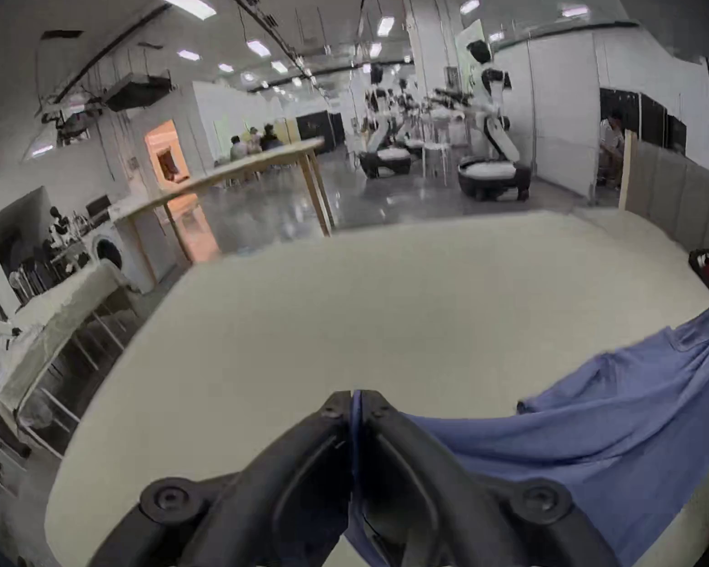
**Question:** Compare the spot at (252,395) with the spot at (298,236): which one is closer to the camera?
**Answer:** The spot at (252,395).

**Question:** Compare the spot at (326,365) with the spot at (424,215): which one is closer to the camera?
**Answer:** The spot at (326,365).

**Question:** Compare the spot at (354,276) with the spot at (325,169): which one is closer to the camera?
**Answer:** The spot at (354,276).

**Question:** Where along the depth axis is the spot at (506,365), counting from the camera in cm?
**Answer:** 37.3 cm.

